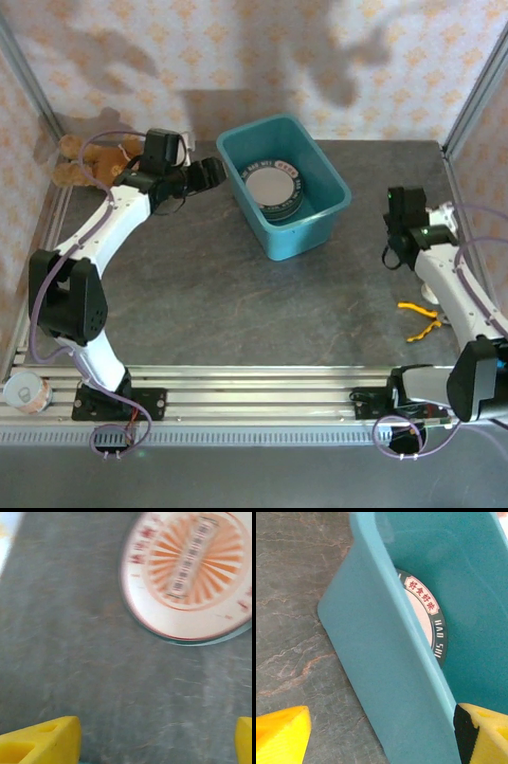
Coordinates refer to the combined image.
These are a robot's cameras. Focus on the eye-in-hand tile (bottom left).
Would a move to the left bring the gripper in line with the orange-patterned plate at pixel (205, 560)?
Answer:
No.
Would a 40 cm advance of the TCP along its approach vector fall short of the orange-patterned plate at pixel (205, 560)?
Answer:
No.
